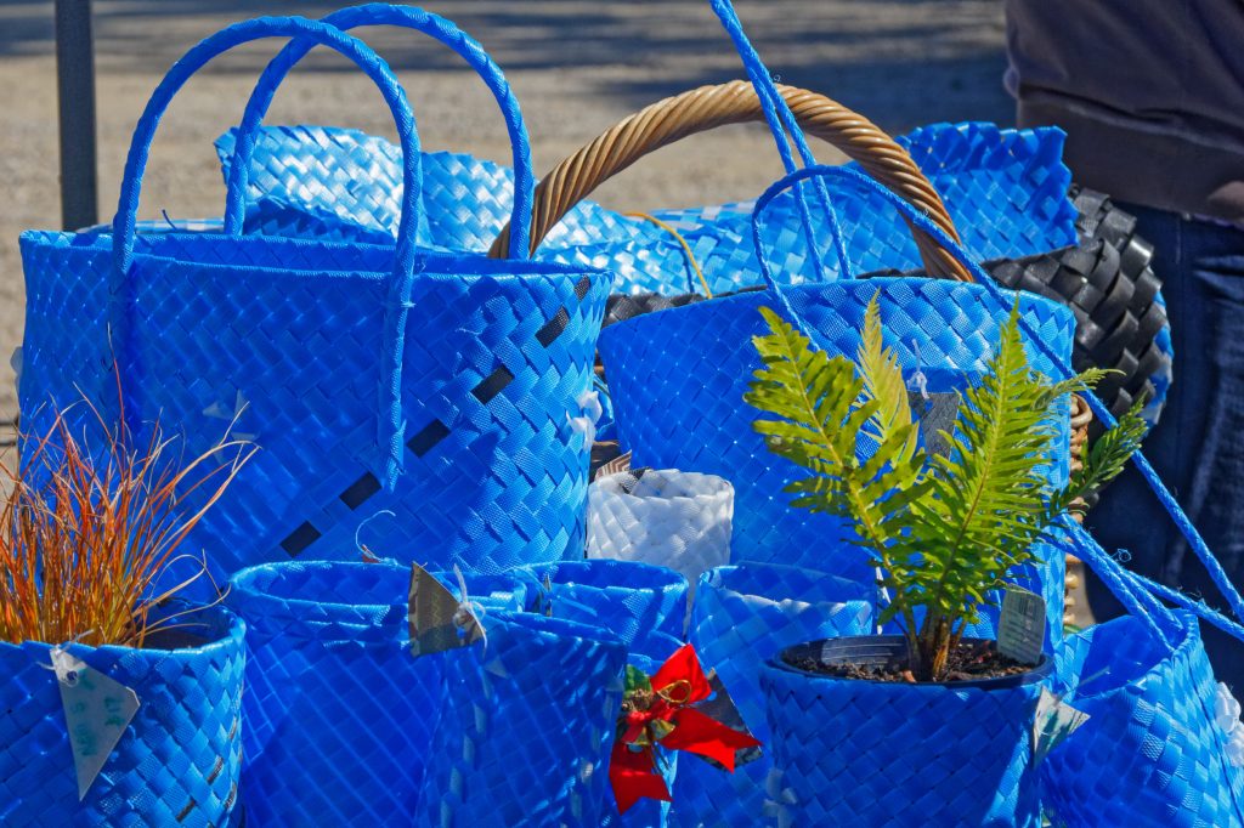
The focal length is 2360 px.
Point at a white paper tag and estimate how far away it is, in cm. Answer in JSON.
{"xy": [91, 714], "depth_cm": 121.6}
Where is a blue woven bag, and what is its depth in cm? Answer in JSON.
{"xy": [333, 364], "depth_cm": 138.2}
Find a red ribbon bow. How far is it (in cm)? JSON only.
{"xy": [668, 730], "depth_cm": 127.6}
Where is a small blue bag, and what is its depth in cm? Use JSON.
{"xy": [340, 690], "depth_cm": 128.6}
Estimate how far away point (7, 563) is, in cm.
127.0
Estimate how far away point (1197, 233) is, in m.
2.012
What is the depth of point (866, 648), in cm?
127.4
